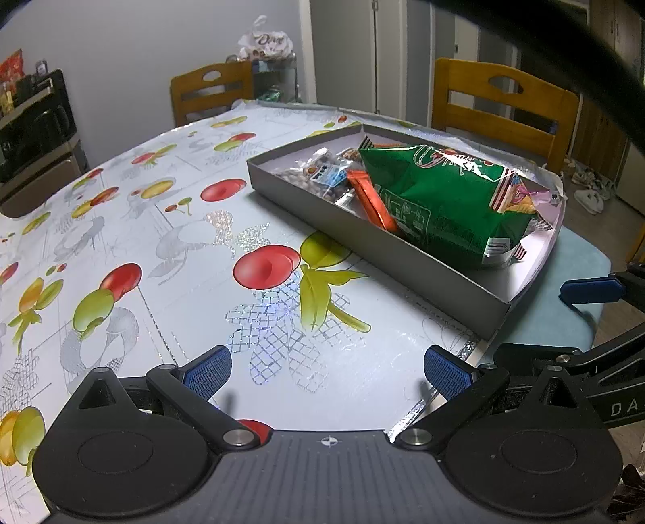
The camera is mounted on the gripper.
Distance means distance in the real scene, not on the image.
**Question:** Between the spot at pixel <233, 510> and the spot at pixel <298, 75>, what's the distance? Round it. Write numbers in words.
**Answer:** Seventy-eight inches

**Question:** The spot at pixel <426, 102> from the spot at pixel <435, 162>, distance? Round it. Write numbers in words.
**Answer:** One hundred fourteen inches

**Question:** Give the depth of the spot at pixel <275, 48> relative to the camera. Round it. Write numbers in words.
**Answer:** Forty-five inches

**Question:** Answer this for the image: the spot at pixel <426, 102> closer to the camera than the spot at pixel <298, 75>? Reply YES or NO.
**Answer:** NO

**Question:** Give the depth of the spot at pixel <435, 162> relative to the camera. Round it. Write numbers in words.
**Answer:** Seven inches

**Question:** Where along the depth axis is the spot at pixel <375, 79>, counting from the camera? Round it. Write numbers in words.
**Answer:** Eighty-eight inches

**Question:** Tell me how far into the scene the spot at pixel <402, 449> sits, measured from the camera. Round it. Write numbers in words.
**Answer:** Two inches

